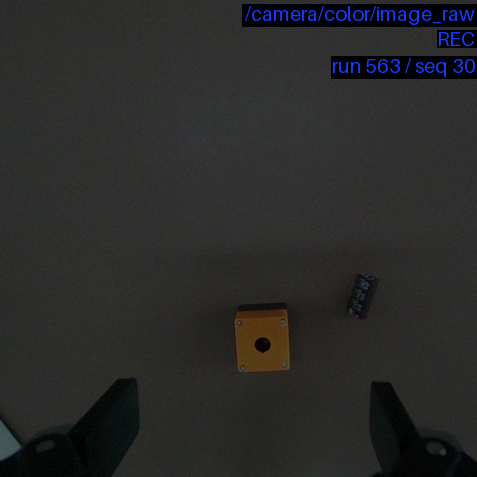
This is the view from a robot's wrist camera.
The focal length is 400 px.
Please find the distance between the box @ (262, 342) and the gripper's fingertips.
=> The box @ (262, 342) is 39.6 cm away.
